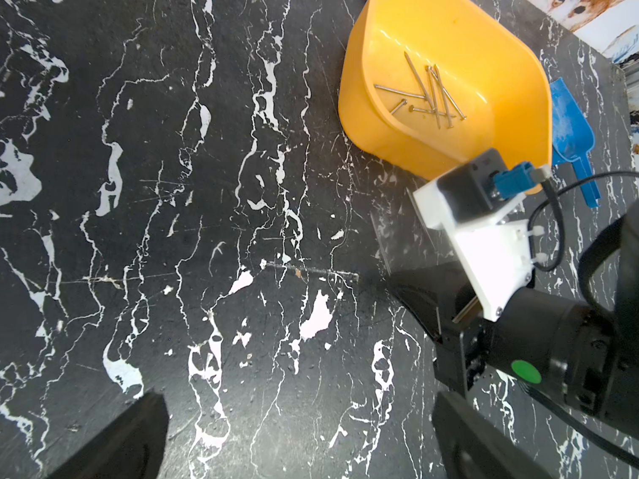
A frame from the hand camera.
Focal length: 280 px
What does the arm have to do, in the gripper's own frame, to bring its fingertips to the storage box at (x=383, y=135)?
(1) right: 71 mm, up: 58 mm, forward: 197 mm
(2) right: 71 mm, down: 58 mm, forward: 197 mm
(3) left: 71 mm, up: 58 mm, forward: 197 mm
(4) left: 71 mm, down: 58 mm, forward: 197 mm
1
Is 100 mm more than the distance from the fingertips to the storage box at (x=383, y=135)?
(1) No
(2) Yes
1
